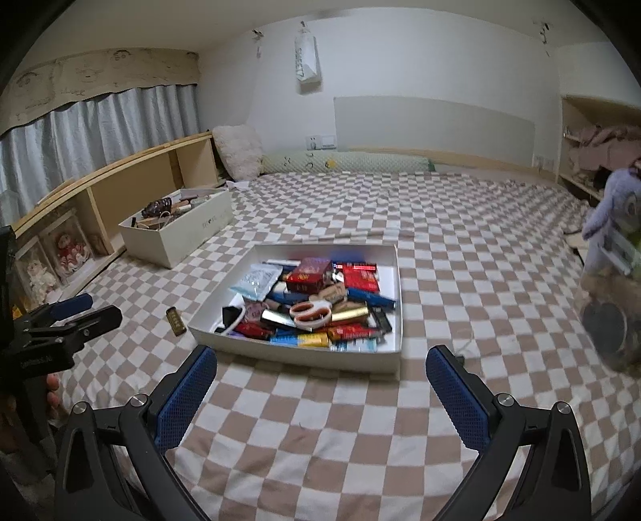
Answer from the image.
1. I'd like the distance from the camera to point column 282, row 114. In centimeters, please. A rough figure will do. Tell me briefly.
About 116 centimeters.
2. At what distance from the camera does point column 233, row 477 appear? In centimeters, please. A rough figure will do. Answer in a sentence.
The depth is 18 centimeters.
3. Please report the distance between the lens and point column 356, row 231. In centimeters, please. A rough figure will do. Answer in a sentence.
I'd say 64 centimeters.
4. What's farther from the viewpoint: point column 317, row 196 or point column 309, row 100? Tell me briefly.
Farther: point column 309, row 100
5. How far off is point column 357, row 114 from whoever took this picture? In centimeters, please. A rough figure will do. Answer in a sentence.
Point column 357, row 114 sits about 109 centimeters away.
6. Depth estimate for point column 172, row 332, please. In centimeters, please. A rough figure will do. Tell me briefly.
Roughly 38 centimeters.
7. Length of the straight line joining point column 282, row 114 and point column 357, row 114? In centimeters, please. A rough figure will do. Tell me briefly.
42 centimeters or so.
